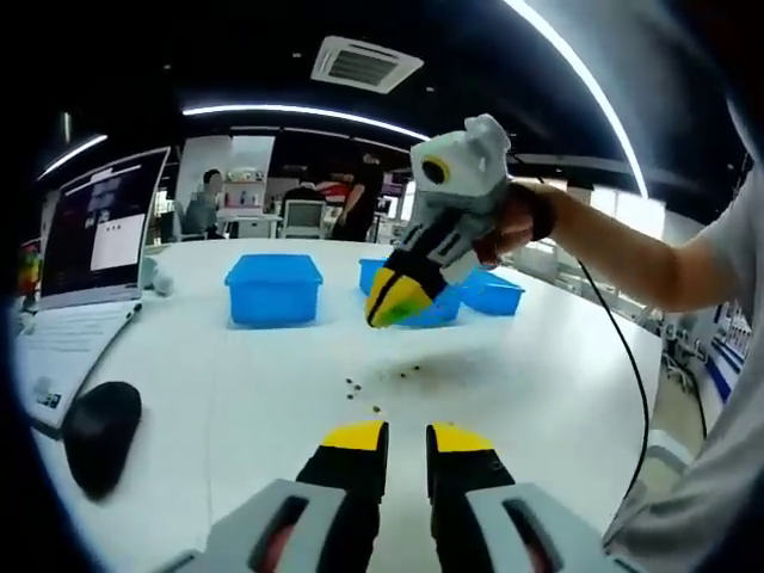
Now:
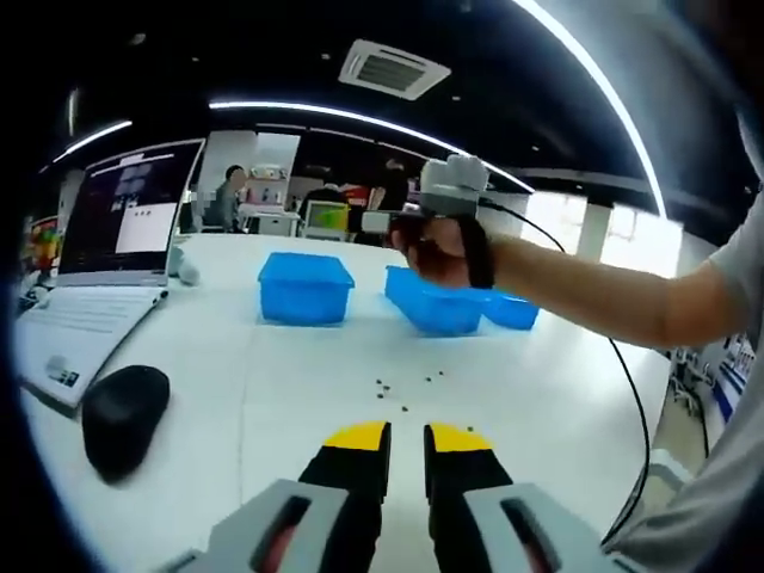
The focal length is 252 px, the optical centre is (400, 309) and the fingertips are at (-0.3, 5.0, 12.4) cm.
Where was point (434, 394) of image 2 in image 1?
[409, 390]
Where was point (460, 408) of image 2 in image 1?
[438, 404]
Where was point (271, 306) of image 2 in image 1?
[241, 310]
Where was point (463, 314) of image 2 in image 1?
[441, 303]
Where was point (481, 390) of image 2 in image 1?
[462, 383]
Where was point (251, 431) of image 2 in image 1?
[220, 441]
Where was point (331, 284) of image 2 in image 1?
[300, 282]
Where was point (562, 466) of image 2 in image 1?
[556, 459]
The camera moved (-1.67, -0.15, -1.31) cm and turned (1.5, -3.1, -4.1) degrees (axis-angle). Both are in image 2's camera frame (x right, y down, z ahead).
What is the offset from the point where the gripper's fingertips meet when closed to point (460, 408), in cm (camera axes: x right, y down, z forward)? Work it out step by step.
In image 1: (438, 404)
Lens distortion: too large to triangulate
Depth: about 20.6 cm
Right of the camera: about 5.3 cm
Down from the camera: about 8.8 cm
From the fingertips = (right, down, depth) - fingertips = (5.3, 8.8, 20.6) - (-0.3, 5.0, 12.4) = (5.6, 3.8, 8.2) cm
Is that point where the fingertips would close? no
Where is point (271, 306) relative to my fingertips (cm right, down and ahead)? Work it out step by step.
In image 1: (241, 310)
Lens distortion: too large to triangulate
Depth: about 27.8 cm
Right of the camera: about -15.6 cm
Down from the camera: about -0.4 cm
From the fingertips = (right, down, depth) - fingertips = (-15.6, -0.4, 27.8) - (-0.3, 5.0, 12.4) = (-15.3, -5.4, 15.4) cm
Is that point where the fingertips would close? no
